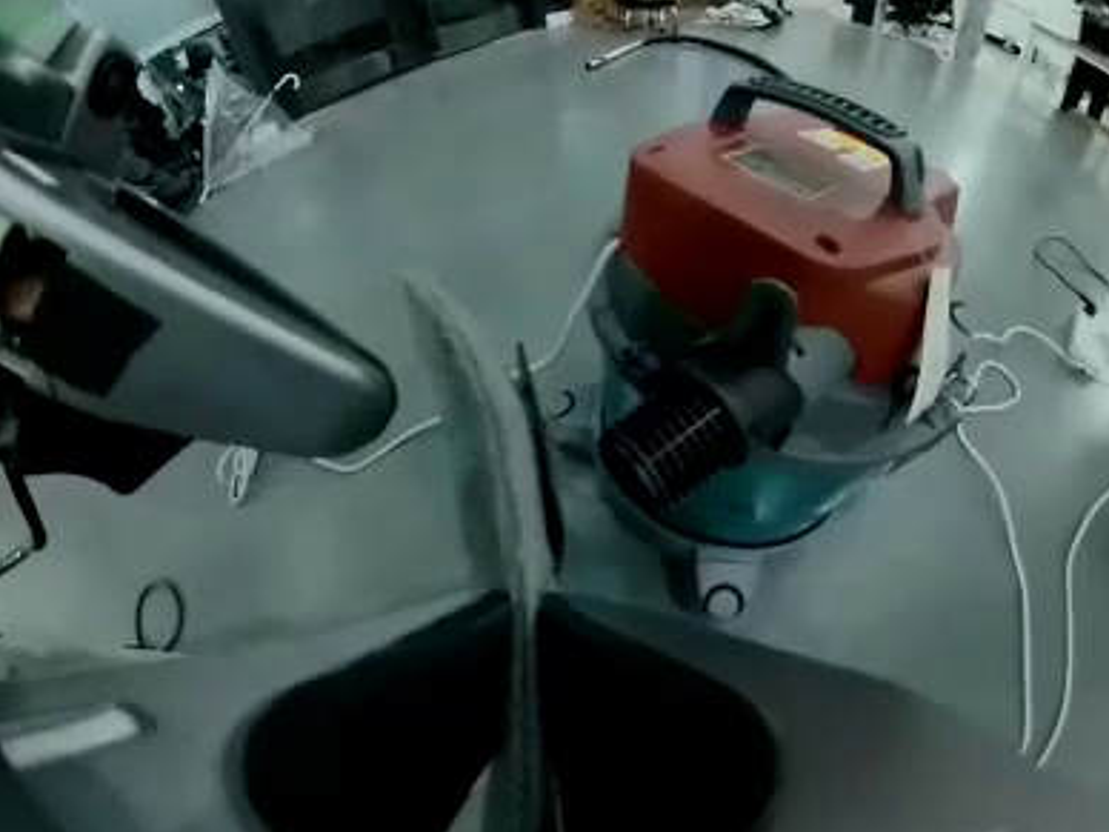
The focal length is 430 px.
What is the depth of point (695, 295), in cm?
22.1
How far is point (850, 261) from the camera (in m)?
0.163
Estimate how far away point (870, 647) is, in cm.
38.6
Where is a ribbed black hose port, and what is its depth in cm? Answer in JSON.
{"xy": [678, 436], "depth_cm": 17.8}
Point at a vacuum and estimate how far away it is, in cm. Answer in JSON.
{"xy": [767, 310], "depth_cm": 17.3}
